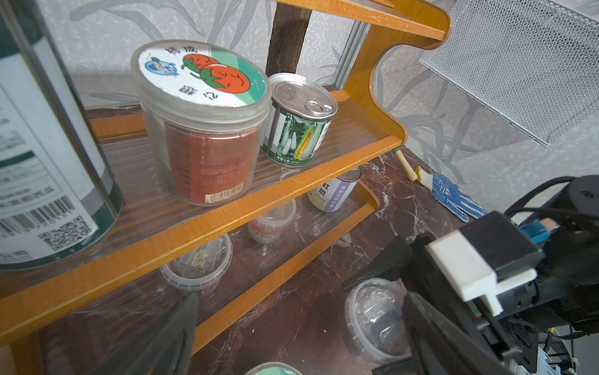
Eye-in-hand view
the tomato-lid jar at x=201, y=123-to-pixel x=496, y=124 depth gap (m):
0.461
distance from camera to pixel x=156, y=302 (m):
0.248
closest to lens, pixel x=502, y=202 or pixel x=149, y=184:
pixel x=149, y=184
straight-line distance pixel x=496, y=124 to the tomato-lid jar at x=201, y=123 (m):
0.771
